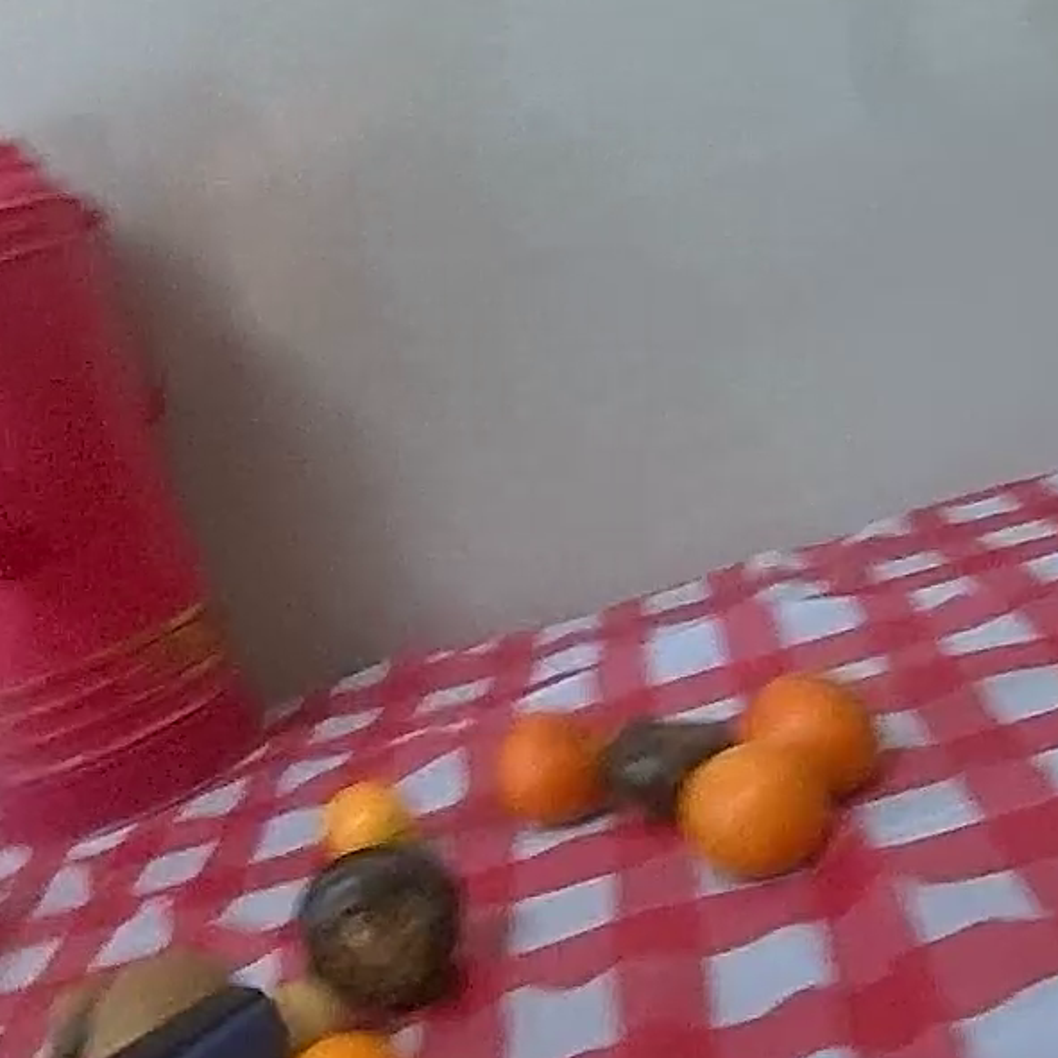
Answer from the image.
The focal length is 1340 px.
In a horizontally flipped copy of this photo, which side would the dark fruit at 376,915 be on compared with the small orange at 754,811, left or right?

right

Which way should I push the small orange at 754,811 to get it closer to the dark fruit at 376,915: left or right, from the camera's view?

left

